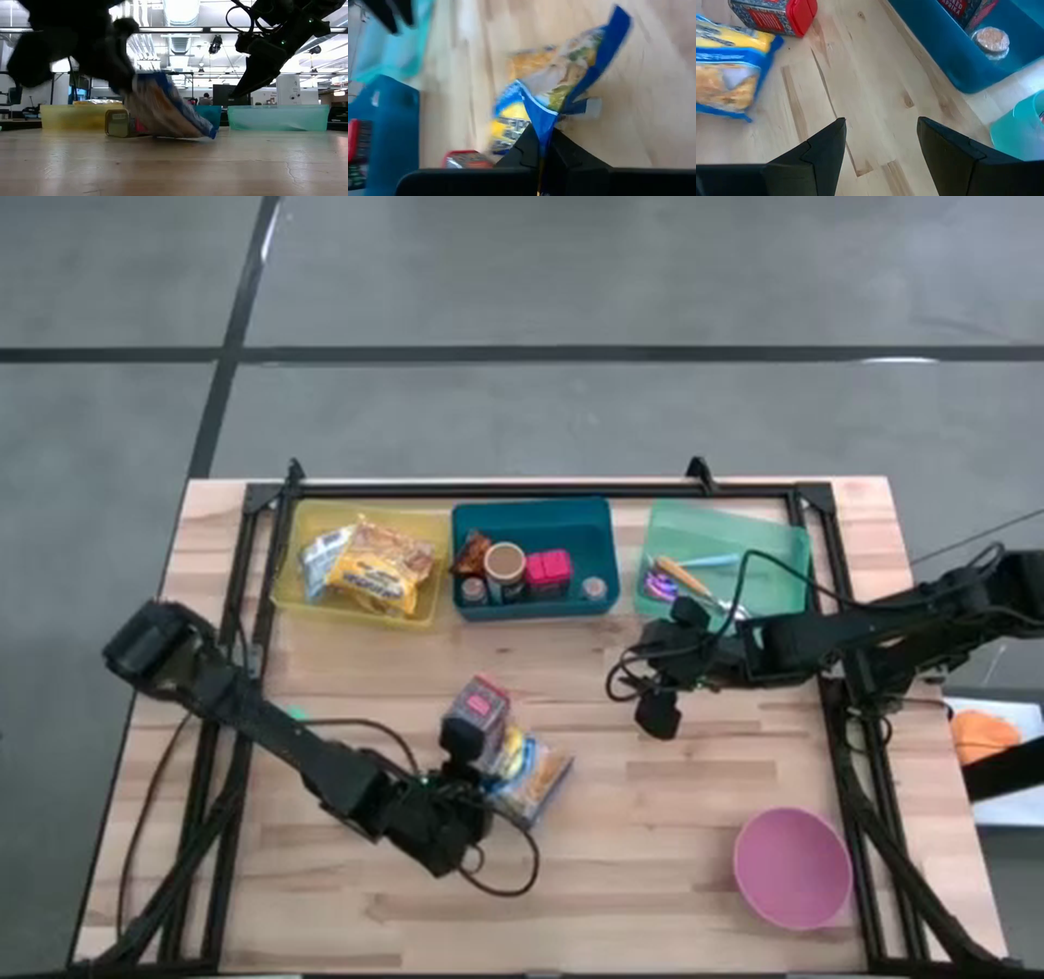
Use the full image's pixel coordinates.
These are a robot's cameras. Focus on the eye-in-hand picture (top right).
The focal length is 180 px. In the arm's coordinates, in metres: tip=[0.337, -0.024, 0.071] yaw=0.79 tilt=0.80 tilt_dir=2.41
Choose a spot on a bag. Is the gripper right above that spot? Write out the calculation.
Bag: pixel (728, 71)
Where the gripper would land: (883, 149)
Offset right in the image ≈ -0.157 m
Offset up in the image ≈ 0.071 m
Image right, in the arm's axes = (cos(yaw), sin(yaw)) = (cos(0.79), sin(0.79)) = (0.704, 0.710)
Image up, in the arm's axes = (-sin(yaw), cos(yaw)) = (-0.710, 0.704)
Move = offset right · image right + offset up · image up = -0.157 · (0.704, 0.710) + 0.071 · (-0.710, 0.704) = (-0.161, -0.061) m
New position = tip + move = (0.337, -0.024) + (-0.161, -0.061) = (0.176, -0.085) m
Distance to move = √((-0.161)² + (-0.061)²) = 0.172 m
Lined up (within 0.02 m)? 0.172 ≥ 0.02, so no
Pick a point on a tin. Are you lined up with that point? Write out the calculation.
Tin: pixel (772, 13)
Where the gripper would land: (883, 149)
Offset right in the image ≈ -0.125 m
Offset up in the image ≈ 0.146 m
Image right, in the arm's axes = (cos(yaw), sin(yaw)) = (cos(0.79), sin(0.79)) = (0.704, 0.710)
Image up, in the arm's axes = (-sin(yaw), cos(yaw)) = (-0.710, 0.704)
Move = offset right · image right + offset up · image up = -0.125 · (0.704, 0.710) + 0.146 · (-0.710, 0.704) = (-0.192, 0.014) m
New position = tip + move = (0.337, -0.024) + (-0.192, 0.014) = (0.145, -0.010) m
Distance to move = √((-0.192)² + 0.014²) = 0.193 m
Lined up (within 0.02 m)? 0.193 ≥ 0.02, so no
